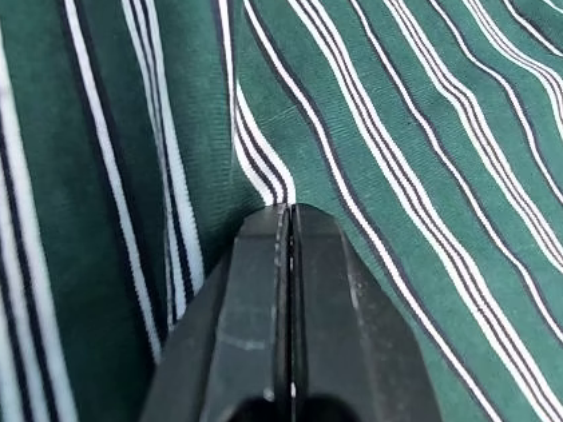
**i need the depth for point (x=487, y=259)
[centimetres] Digits only.**
14.2

**Distance, point (x=487, y=259) to point (x=15, y=54) (centimetres)? Digits only.**
15.1

**Please report the distance between the lens and point (x=440, y=22). [centimetres] Digits only.**
17.7

**Depth estimate for point (x=15, y=54), please. [centimetres] Digits only.**
9.4

**Report the depth difference of point (x=490, y=28) with respect to point (x=80, y=48). [centimetres] Digits only.**
8.9

**Please estimate how far point (x=324, y=281) lies from point (x=80, y=48). [centimetres] Digits only.**
8.2

